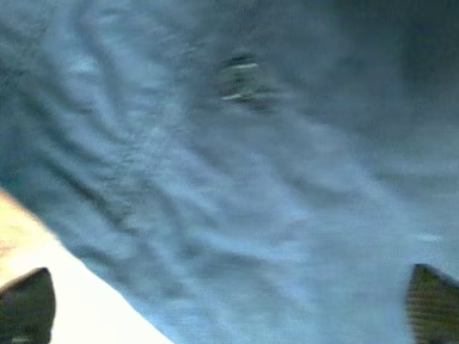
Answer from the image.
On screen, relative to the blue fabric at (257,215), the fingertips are lower.
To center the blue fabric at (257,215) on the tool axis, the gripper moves 1.3 centimetres to the right and 3.2 centimetres down.
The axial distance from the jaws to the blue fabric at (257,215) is 8.6 centimetres.
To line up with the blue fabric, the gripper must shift right.
